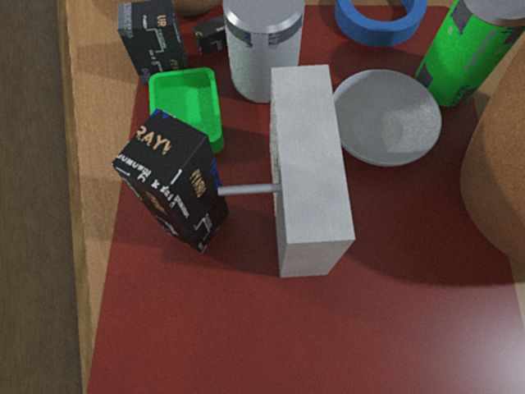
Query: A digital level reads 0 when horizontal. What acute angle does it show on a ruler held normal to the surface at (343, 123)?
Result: Approximately 61°.
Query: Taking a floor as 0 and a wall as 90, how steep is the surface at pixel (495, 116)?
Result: Approximately 81°.
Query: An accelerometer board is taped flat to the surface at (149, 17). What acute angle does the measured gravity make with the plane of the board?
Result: Approximately 90°.
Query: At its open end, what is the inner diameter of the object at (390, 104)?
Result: Approximately 11.1 cm.
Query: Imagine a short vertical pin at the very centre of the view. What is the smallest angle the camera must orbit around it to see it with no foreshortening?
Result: Approximately 68°.
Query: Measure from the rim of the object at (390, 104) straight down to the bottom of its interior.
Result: Approximately 2.7 cm.
